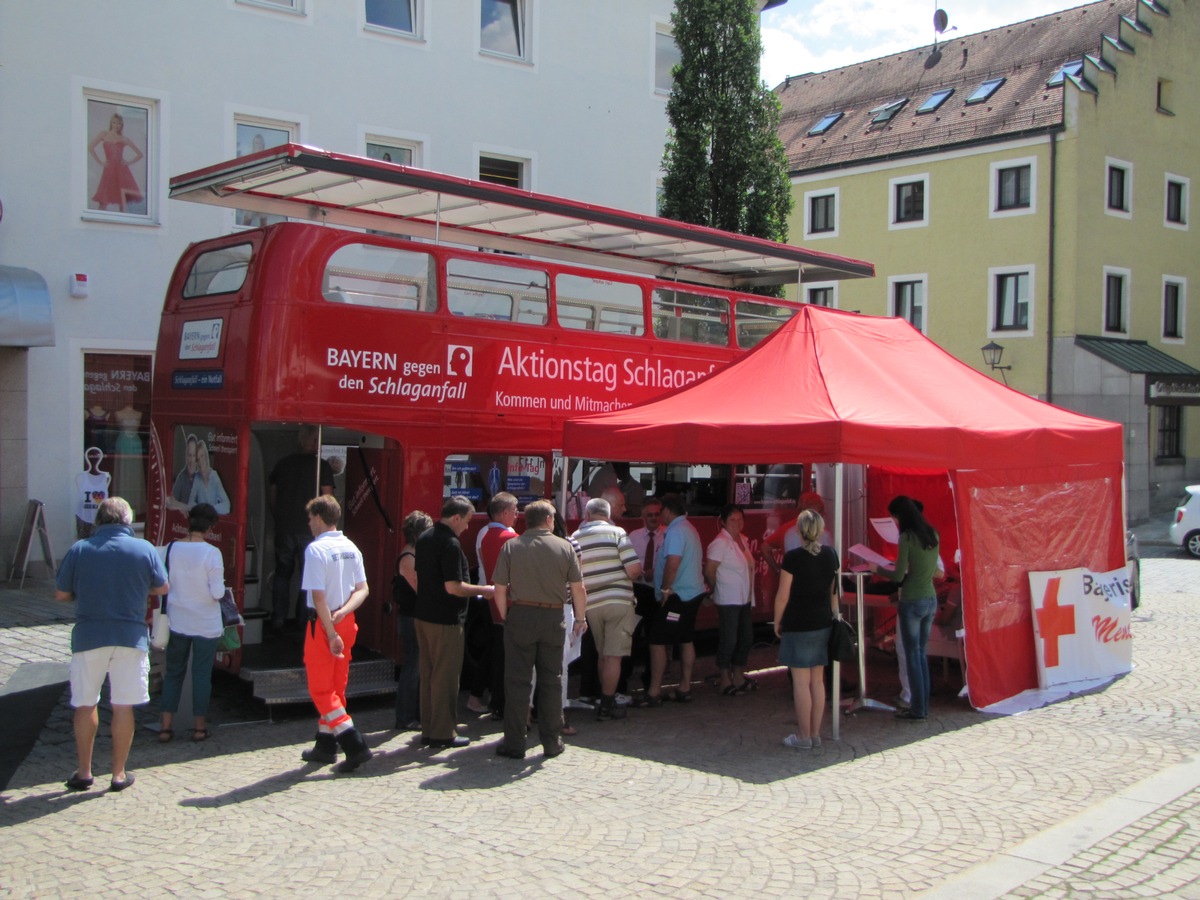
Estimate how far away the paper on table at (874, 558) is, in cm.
999.2
